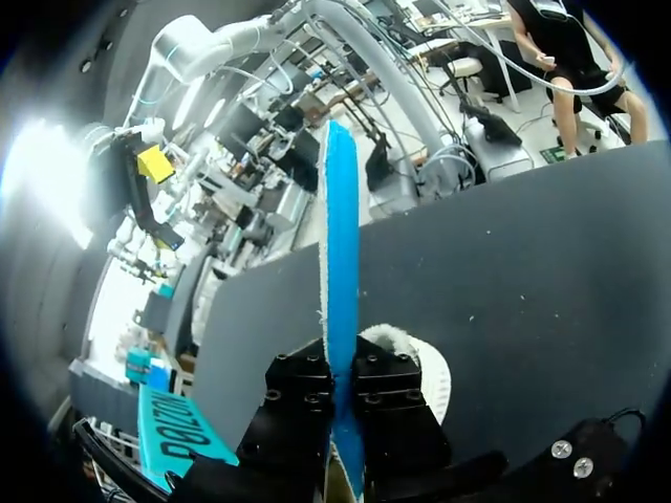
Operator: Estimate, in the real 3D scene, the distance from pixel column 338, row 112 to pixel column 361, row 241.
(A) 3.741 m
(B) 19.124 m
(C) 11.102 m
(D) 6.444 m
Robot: (A)
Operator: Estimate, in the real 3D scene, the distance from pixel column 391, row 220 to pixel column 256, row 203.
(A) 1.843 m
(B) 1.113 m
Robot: (A)
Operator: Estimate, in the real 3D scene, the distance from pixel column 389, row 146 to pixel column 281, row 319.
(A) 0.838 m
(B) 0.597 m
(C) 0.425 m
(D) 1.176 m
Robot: (D)
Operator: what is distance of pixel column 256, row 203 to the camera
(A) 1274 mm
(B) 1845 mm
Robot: (B)
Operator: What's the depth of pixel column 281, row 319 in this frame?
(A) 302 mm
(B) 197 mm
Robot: (A)
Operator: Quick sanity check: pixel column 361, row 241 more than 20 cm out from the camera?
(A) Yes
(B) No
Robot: (A)
